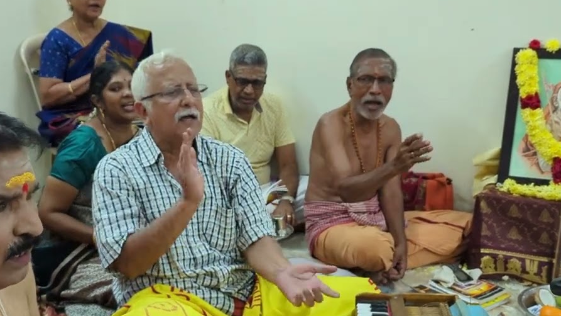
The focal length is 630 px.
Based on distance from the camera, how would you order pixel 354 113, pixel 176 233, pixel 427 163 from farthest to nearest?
pixel 427 163 > pixel 354 113 > pixel 176 233

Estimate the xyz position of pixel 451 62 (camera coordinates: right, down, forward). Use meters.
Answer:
(0.99, -0.56, 3.66)

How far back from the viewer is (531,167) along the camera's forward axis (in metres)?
3.44

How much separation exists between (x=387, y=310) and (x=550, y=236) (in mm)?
1510

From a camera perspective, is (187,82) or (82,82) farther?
(82,82)

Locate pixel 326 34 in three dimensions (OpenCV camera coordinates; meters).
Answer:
(0.29, -0.77, 3.93)

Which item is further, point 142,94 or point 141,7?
point 141,7

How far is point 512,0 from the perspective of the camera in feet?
11.4

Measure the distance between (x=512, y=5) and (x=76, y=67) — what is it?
8.37 ft

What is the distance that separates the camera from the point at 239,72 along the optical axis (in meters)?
3.52

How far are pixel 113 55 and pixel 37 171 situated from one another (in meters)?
0.89

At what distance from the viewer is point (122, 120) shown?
2.98 meters

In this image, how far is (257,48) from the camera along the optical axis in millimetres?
3600

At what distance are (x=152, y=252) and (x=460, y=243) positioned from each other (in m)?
2.03

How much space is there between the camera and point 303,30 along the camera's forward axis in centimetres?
399

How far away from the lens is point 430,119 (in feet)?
12.4

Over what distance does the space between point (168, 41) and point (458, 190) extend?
7.32 ft

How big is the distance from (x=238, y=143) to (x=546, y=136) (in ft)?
5.60

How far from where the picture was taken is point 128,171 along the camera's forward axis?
201 centimetres

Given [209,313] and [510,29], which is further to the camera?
[510,29]

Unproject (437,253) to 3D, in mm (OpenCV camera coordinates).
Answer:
(829, 506, 3316)

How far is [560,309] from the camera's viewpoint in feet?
8.75

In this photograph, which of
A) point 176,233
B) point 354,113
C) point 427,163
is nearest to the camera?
point 176,233
